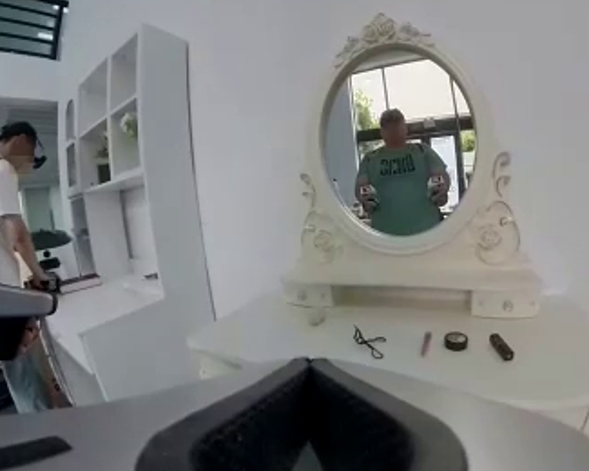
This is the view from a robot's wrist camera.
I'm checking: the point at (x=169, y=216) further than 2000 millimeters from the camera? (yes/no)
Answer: no
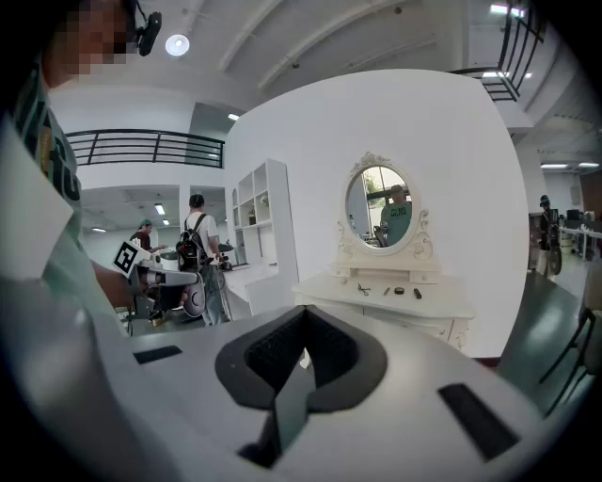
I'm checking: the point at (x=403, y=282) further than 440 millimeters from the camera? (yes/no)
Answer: yes
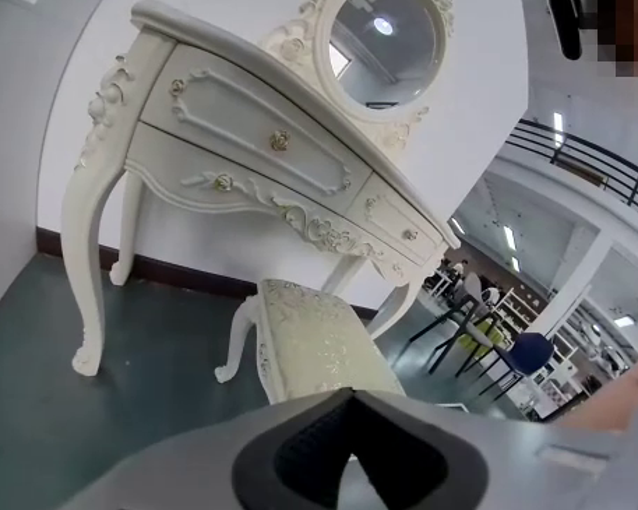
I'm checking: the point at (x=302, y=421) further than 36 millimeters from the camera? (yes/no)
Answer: yes
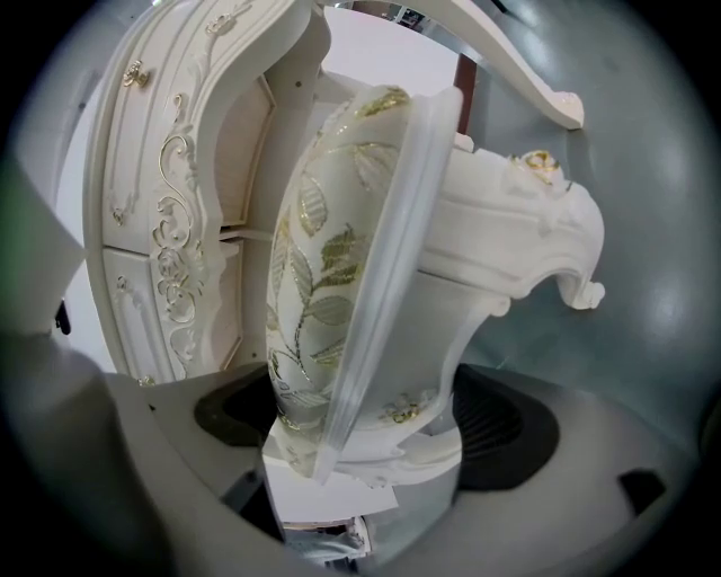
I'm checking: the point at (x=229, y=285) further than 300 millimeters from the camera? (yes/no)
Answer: yes
